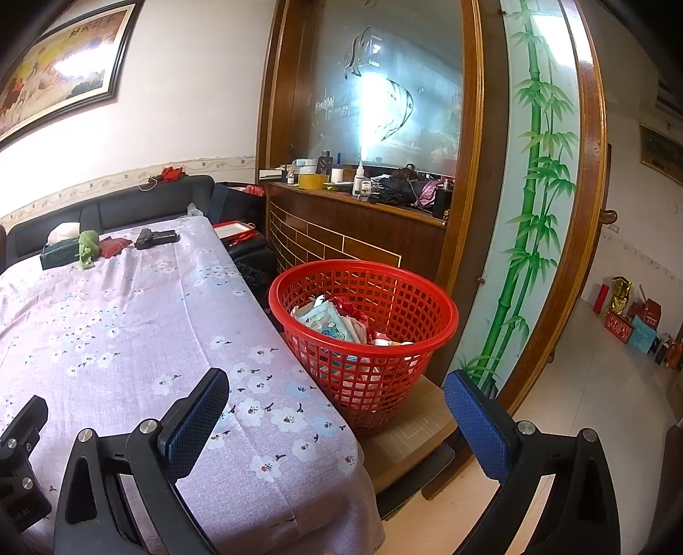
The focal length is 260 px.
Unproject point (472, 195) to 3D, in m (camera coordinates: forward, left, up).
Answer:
(0.441, -0.268, 0.196)

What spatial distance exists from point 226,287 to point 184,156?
5.619ft

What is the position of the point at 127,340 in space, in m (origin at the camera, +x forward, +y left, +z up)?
(0.229, 0.242, -0.053)

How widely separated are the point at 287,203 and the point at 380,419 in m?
0.960

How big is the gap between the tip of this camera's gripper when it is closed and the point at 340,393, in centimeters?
13.6

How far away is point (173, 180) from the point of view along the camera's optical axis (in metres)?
1.366

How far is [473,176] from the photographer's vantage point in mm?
422

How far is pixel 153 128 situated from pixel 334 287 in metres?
1.883

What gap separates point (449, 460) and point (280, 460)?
0.420 metres

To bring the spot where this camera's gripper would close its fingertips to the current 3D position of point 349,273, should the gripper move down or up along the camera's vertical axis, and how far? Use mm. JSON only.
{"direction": "up", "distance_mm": 68}

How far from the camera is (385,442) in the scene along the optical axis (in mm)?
302

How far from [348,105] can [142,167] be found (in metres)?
1.460

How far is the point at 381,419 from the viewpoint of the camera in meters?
0.295

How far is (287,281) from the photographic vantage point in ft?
1.025

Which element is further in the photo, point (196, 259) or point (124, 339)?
point (196, 259)

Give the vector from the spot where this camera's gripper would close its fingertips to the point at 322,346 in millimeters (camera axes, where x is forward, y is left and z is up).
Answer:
(77, 12, -4)

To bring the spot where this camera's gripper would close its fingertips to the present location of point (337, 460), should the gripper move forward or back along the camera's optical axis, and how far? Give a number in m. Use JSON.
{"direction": "forward", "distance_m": 0.029}

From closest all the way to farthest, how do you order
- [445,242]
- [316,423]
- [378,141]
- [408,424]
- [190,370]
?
1. [316,423]
2. [190,370]
3. [408,424]
4. [445,242]
5. [378,141]

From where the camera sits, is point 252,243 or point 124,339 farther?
point 252,243

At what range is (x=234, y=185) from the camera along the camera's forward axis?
1.491m

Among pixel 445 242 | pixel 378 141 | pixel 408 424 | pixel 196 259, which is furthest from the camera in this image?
pixel 378 141

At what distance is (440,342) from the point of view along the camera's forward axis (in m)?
0.217

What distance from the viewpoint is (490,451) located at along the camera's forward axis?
0.208 ft

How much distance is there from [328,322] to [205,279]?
0.726ft

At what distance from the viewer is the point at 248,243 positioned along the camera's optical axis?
3.993ft

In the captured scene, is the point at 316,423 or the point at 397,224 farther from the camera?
the point at 397,224

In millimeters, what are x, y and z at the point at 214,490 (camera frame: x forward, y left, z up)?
(119, 78, -125)
